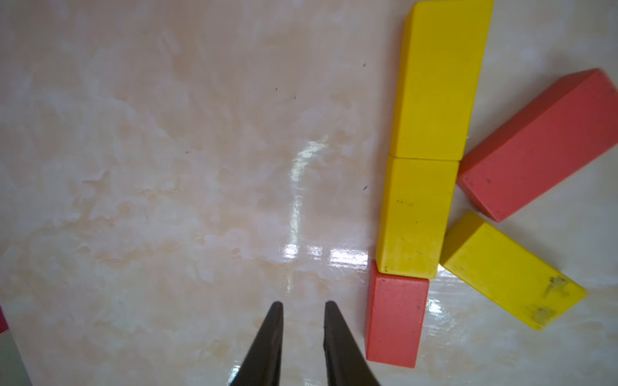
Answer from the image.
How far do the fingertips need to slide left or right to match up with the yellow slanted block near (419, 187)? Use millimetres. 56 to the right
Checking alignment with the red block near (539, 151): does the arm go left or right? right
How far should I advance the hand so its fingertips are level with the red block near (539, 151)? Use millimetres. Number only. 27
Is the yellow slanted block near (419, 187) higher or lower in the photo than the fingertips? higher
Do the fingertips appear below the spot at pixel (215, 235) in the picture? yes
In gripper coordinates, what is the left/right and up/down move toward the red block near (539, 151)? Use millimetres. 101 to the right, then 59 up
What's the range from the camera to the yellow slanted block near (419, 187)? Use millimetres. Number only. 105
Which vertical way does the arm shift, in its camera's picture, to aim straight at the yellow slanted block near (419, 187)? up
